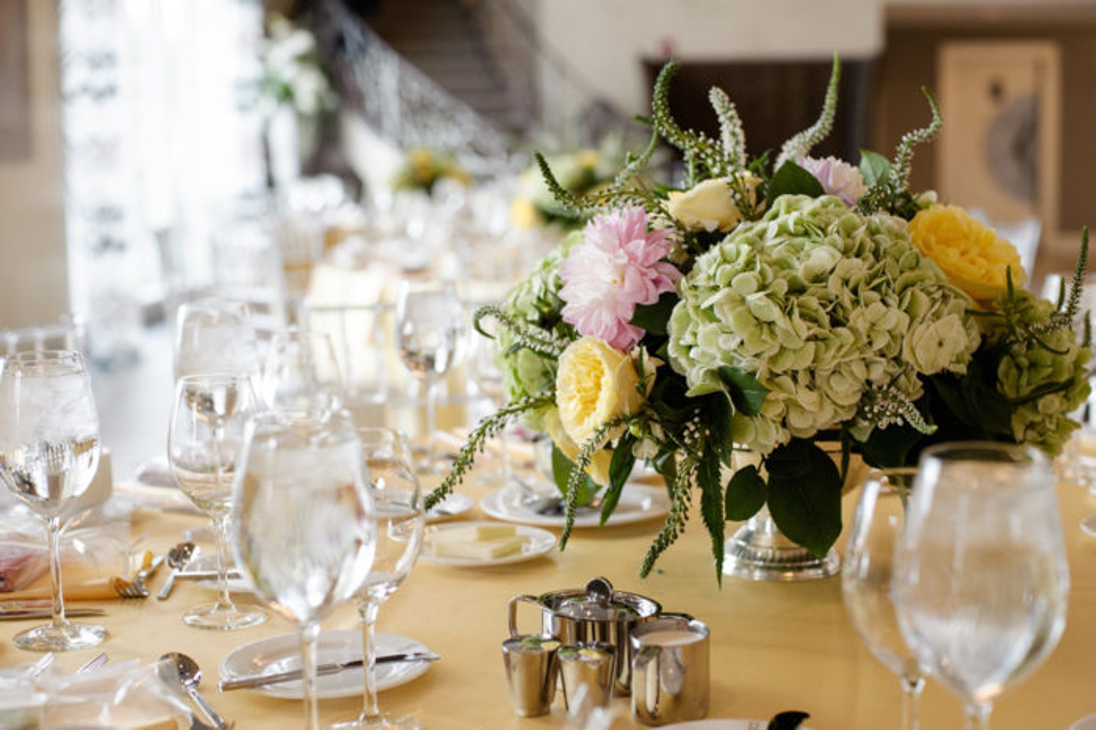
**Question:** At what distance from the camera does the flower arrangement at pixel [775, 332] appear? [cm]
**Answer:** 158.0cm

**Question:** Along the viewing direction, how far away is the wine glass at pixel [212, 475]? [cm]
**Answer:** 161.0cm

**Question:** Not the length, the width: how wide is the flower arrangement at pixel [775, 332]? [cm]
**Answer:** 47.4cm

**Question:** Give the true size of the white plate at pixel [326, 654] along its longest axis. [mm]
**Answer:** 157mm

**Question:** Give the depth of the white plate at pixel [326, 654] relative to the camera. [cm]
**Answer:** 152.9cm

